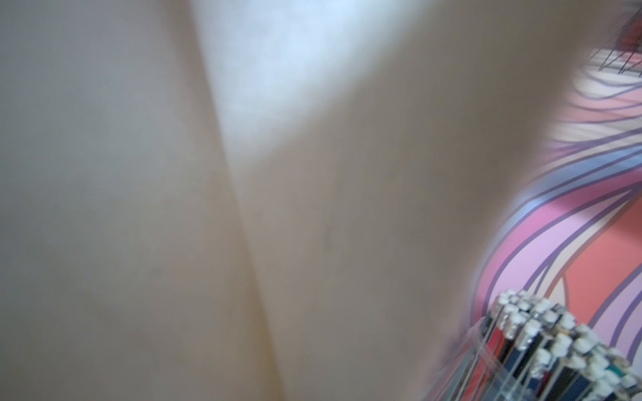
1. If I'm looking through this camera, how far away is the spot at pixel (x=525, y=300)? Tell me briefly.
Along the camera's viewing axis, the spot at pixel (x=525, y=300) is 19.2 centimeters out.
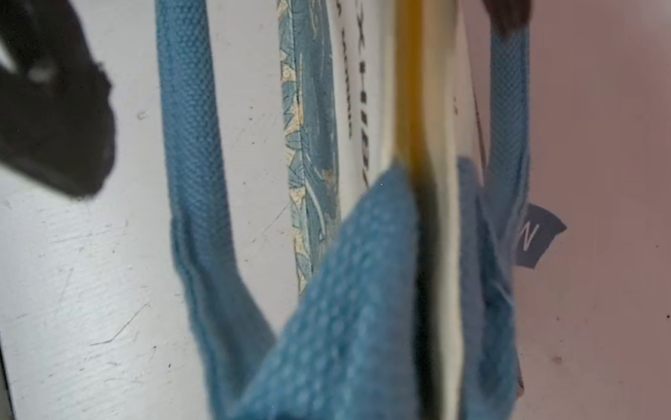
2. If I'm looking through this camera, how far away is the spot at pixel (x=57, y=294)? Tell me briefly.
Along the camera's viewing axis, the spot at pixel (x=57, y=294) is 35.2 centimeters out.
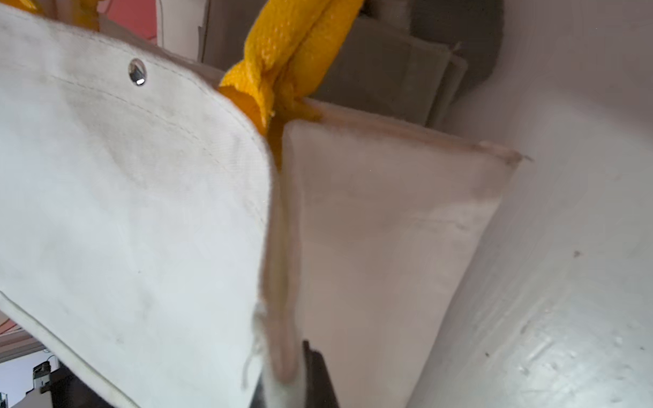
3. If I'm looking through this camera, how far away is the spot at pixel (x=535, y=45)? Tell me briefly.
Along the camera's viewing axis, the spot at pixel (x=535, y=45) is 13.5 centimeters out.
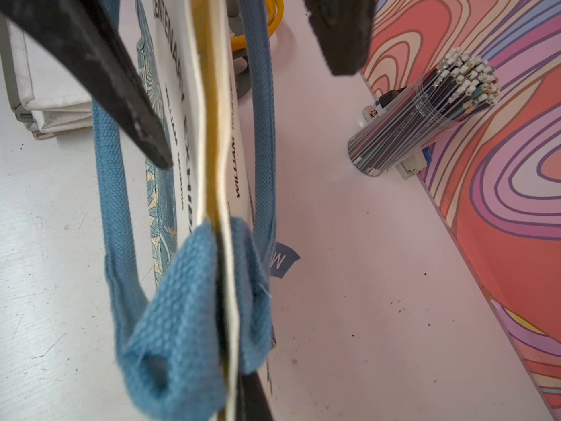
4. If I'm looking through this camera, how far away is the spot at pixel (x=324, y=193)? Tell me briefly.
Along the camera's viewing axis, the spot at pixel (x=324, y=193) is 47.4 centimeters out.
